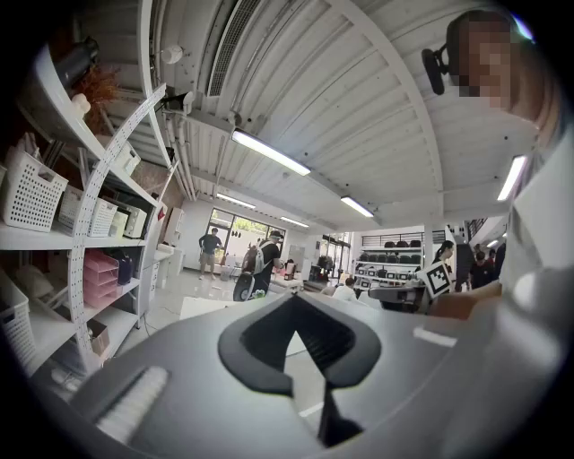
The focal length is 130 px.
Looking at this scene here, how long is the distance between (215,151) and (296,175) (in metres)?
1.736

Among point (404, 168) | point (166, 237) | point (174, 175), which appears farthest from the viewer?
point (166, 237)

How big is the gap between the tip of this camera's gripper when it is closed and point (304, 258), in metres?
5.345

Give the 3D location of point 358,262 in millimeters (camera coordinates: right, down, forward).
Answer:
(2208, 1085, 3934)

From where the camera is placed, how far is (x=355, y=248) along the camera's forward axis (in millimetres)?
4896

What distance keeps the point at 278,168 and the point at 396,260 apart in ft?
12.498

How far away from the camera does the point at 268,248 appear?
1970 mm

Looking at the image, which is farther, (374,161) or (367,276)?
(367,276)

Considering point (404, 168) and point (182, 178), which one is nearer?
point (404, 168)

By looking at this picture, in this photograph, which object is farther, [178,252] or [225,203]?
[225,203]

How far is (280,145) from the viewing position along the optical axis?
2006mm

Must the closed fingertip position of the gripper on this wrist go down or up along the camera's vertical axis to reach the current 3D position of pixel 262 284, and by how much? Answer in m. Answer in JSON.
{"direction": "down", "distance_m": 0.781}

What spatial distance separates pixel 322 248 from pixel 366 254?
177.7 cm

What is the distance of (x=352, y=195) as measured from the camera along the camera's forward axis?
302.5 centimetres

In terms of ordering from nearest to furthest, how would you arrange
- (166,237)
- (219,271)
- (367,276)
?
(166,237) → (367,276) → (219,271)

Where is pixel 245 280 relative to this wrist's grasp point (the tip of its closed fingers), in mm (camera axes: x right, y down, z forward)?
(-616, 680, 1668)

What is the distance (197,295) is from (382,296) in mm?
3438

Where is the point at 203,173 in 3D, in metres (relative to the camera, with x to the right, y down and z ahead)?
(-2.253, -1.446, 3.074)

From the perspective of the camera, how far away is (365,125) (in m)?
1.339

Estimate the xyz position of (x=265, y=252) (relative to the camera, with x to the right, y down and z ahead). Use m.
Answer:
(-0.344, 0.355, 1.933)

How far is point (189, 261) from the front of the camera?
4230mm

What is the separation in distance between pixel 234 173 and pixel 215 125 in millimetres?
1592

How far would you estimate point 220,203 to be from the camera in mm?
5008

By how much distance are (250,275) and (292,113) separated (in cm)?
224.4

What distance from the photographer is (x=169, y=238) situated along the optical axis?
307.2cm

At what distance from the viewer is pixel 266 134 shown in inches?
71.73

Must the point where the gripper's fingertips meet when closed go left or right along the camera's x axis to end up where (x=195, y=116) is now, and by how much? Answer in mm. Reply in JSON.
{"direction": "left", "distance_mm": 1285}
